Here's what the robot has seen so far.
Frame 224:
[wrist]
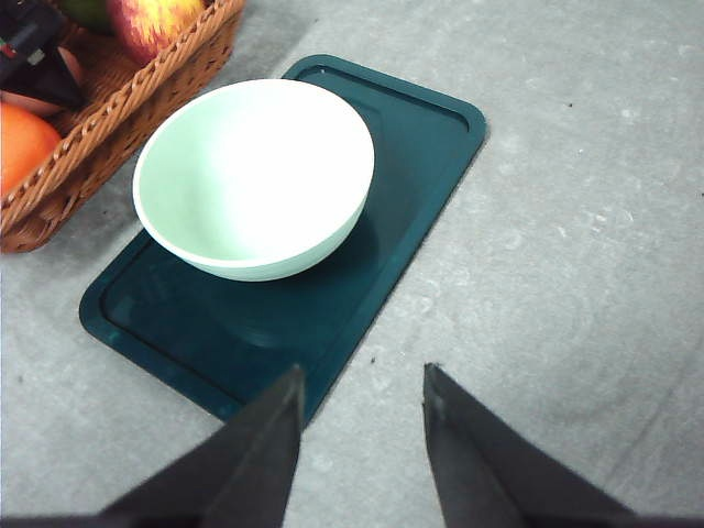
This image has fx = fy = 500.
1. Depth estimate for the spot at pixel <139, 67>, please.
~15.9 inches
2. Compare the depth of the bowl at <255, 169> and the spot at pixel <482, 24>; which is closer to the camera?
the bowl at <255, 169>
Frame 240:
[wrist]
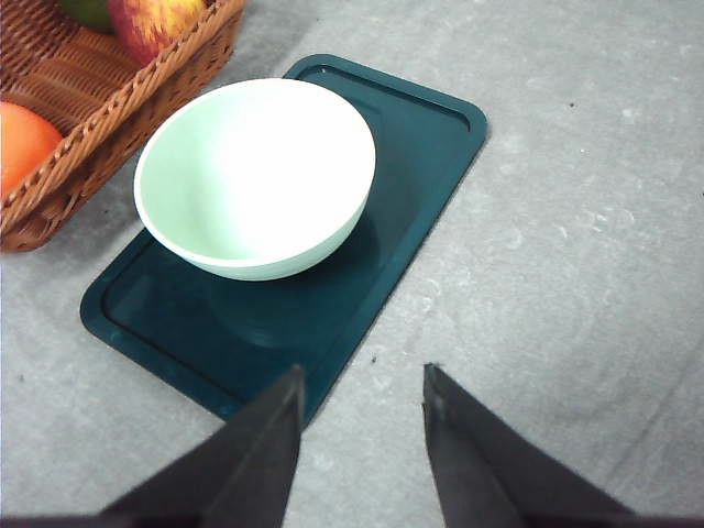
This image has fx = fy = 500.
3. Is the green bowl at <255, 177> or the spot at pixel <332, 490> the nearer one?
the spot at pixel <332, 490>
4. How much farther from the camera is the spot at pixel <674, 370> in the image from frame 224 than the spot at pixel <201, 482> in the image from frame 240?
7.6 inches
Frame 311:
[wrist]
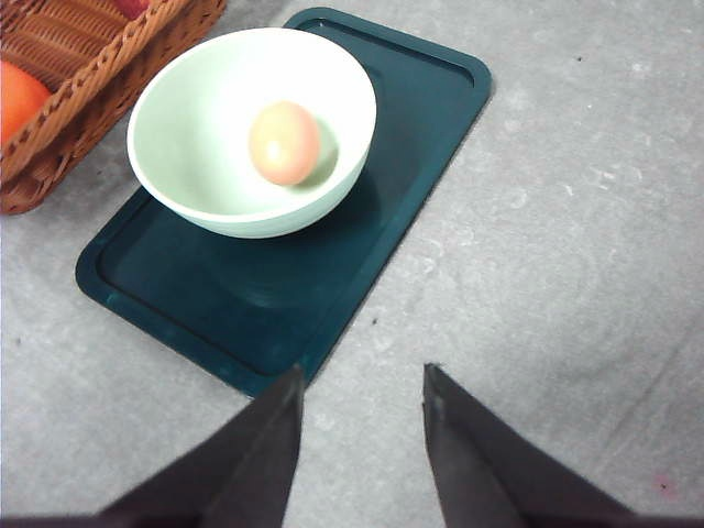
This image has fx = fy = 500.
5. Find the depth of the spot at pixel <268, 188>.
~12.1 inches
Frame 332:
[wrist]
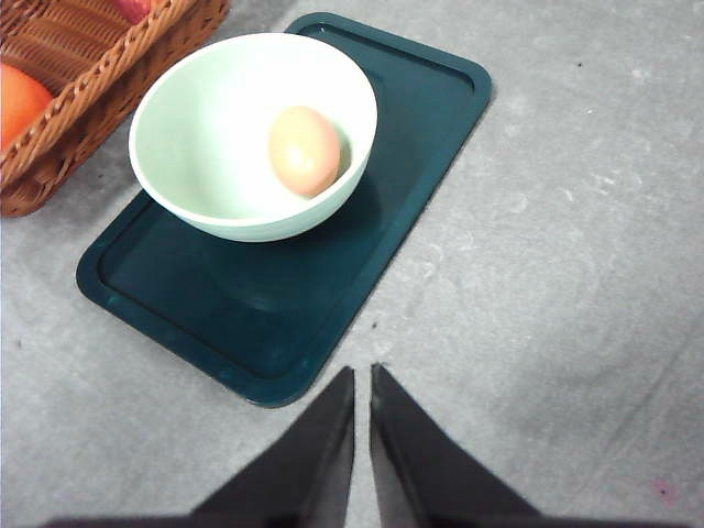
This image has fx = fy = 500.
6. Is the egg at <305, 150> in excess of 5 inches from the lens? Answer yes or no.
yes
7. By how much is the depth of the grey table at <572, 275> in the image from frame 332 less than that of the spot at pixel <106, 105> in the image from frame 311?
1.8 inches
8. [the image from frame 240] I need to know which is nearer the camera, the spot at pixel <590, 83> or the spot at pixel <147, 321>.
the spot at pixel <147, 321>
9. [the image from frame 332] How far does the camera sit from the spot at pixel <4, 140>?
~11.4 inches
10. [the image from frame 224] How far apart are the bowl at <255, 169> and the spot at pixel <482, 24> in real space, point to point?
~9.2 inches
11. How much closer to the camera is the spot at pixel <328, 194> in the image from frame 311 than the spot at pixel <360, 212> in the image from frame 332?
2.5 inches
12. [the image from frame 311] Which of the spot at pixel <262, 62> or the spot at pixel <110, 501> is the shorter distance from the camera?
the spot at pixel <110, 501>
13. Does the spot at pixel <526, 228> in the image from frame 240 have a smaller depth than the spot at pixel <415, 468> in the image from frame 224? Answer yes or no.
no
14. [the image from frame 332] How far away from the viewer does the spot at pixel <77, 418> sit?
~10.5 inches
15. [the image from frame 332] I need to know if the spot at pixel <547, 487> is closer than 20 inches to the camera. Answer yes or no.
yes
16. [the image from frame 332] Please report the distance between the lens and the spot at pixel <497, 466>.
~9.5 inches
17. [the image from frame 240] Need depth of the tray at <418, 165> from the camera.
~13.5 inches
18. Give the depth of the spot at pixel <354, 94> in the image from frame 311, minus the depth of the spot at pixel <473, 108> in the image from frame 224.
-3.0 inches
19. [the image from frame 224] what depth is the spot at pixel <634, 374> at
~10.5 inches
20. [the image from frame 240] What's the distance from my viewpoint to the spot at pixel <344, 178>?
~11.9 inches
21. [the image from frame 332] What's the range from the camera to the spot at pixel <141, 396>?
~10.6 inches
